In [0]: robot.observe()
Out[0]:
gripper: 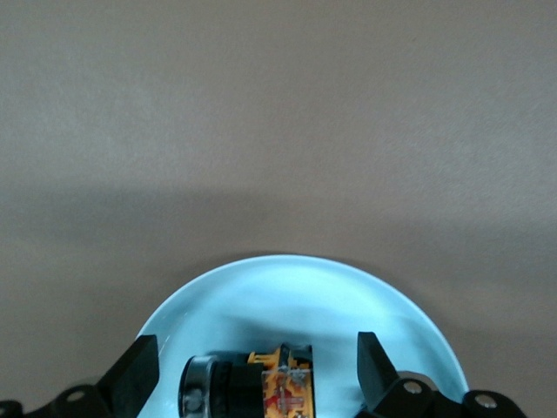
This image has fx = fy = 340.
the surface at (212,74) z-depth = 18cm.
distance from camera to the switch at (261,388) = 16cm.
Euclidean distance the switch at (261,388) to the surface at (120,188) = 13cm.
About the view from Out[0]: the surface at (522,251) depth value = 17cm.
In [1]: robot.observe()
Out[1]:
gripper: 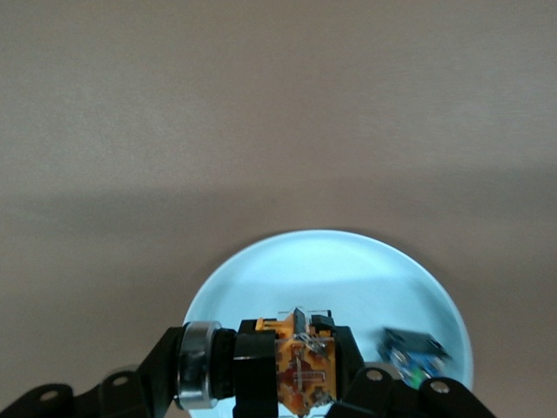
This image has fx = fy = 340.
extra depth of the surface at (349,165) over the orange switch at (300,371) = 8cm.
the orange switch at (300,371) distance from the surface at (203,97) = 17cm.
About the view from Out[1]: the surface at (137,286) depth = 23cm.
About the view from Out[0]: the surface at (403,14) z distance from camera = 17cm.
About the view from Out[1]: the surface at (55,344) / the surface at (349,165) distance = 24cm.
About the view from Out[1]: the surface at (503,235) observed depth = 21cm.
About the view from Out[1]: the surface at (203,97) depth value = 21cm.
